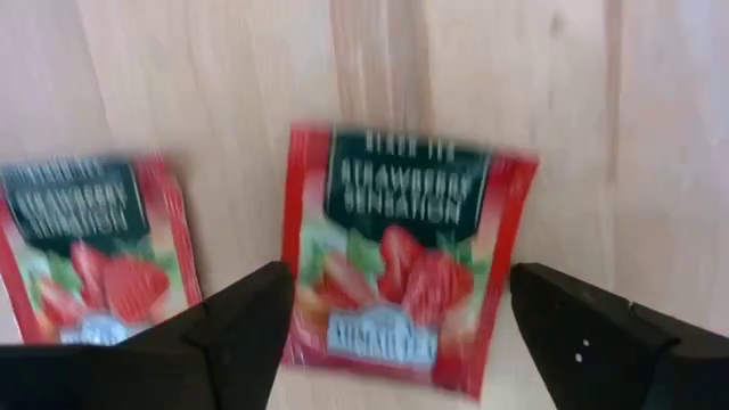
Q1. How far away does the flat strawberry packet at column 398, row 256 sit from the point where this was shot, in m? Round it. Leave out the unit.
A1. 0.09

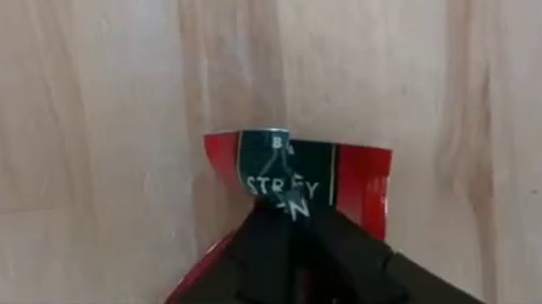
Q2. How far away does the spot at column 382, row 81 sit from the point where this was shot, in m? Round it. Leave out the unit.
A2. 0.11

